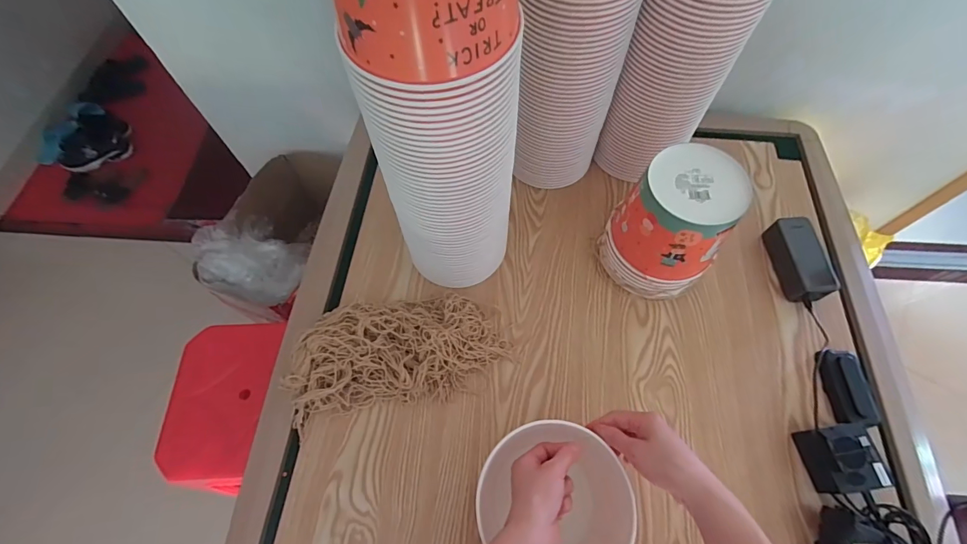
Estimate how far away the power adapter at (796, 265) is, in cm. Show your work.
Edges: (782, 218), (815, 301)
Real size ~ 14.2 cm
Size in the image = sqrt((815 - 782)**2 + (301 - 218)**2) = 89 px
Focal length ~ 420 px
Distance = focal length * real size / size in the image = 420 * 14.2 / 89 = 67.0 cm
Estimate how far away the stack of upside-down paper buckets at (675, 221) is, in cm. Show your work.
Edges: (727, 153), (624, 289)
Real size ~ 25.2 cm
Size in the image = sqrt((727 - 624)**2 + (289 - 153)**2) = 171 px
Distance = focal length * real size / size in the image = 420 * 25.2 / 171 = 61.9 cm
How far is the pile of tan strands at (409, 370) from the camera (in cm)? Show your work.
Edges: (283, 380), (499, 326)
Real size ~ 32.4 cm
Size in the image = sqrt((499 - 283)**2 + (380 - 326)**2) = 223 px
Distance = focal length * real size / size in the image = 420 * 32.4 / 223 = 61.0 cm
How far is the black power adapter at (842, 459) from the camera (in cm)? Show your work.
Edges: (791, 434), (893, 484)
Real size ~ 14.8 cm
Size in the image = sqrt((893 - 791)**2 + (484 - 434)**2) = 114 px
Distance = focal length * real size / size in the image = 420 * 14.8 / 114 = 54.5 cm
